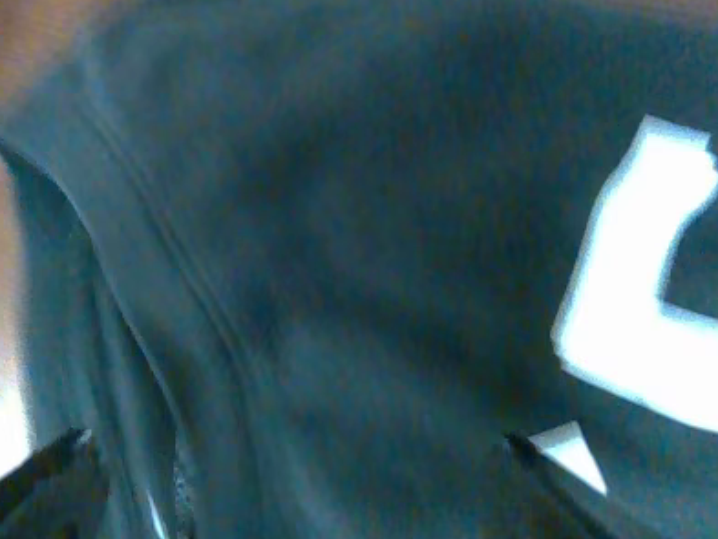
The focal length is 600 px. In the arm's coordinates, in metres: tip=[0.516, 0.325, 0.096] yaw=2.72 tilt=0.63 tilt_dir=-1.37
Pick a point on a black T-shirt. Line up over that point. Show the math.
Black T-shirt: at (278, 84)
Spot straight below the gripper: (362, 414)
Error right in the picture ≈ -0.017 m
Error up in the picture ≈ 0.075 m
Picture right, in the arm's axes = (cos(yaw), sin(yaw)) = (cos(2.72), sin(2.72)) = (-0.912, 0.409)
Picture up, in the arm's axes = (-sin(yaw), cos(yaw)) = (-0.409, -0.912)
Move = error right · picture right + error up · picture up = -0.017 · (-0.912, 0.409) + 0.075 · (-0.409, -0.912) = (-0.015, -0.075) m
New position = tip + move = (0.516, 0.325) + (-0.015, -0.075) = (0.501, 0.250) m
Length of the move = √((-0.015)² + (-0.075)²) = 0.076 m
Lined up already (within 0.02 m)? 0.076 ≥ 0.02, so no
